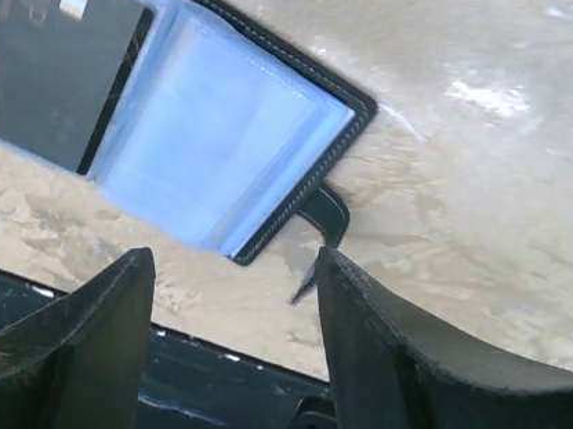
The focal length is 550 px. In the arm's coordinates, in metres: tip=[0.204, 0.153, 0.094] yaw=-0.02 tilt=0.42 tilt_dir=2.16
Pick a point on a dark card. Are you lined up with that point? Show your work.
Dark card: at (65, 35)
Going straight down, the gripper lands at: (281, 145)
Offset right in the image ~ -0.084 m
Offset up in the image ~ 0.039 m
Image right, in the arm's axes = (cos(yaw), sin(yaw)) = (cos(-0.02), sin(-0.02)) = (1.000, -0.020)
Image up, in the arm's axes = (-sin(yaw), cos(yaw)) = (0.020, 1.000)
Move = offset right * image right + offset up * image up = -0.084 * (1.000, -0.020) + 0.039 * (0.020, 1.000) = (-0.083, 0.041) m
New position = tip + move = (0.204, 0.153) + (-0.083, 0.041) = (0.121, 0.194) m
Distance to move = sqrt((-0.083)**2 + 0.041**2) = 0.093 m
Lined up (within 0.02 m)? 0.093 >= 0.02, so no
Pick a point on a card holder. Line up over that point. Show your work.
Card holder: at (86, 60)
Going straight down, the gripper lands at: (281, 145)
Offset right in the image ~ -0.077 m
Offset up in the image ~ 0.030 m
Image right, in the arm's axes = (cos(yaw), sin(yaw)) = (cos(-0.02), sin(-0.02)) = (1.000, -0.020)
Image up, in the arm's axes = (-sin(yaw), cos(yaw)) = (0.020, 1.000)
Move = offset right * image right + offset up * image up = -0.077 * (1.000, -0.020) + 0.030 * (0.020, 1.000) = (-0.076, 0.032) m
New position = tip + move = (0.204, 0.153) + (-0.076, 0.032) = (0.128, 0.185) m
Distance to move = sqrt((-0.076)**2 + 0.032**2) = 0.082 m
Already lined up (within 0.02 m)? 0.082 >= 0.02, so no
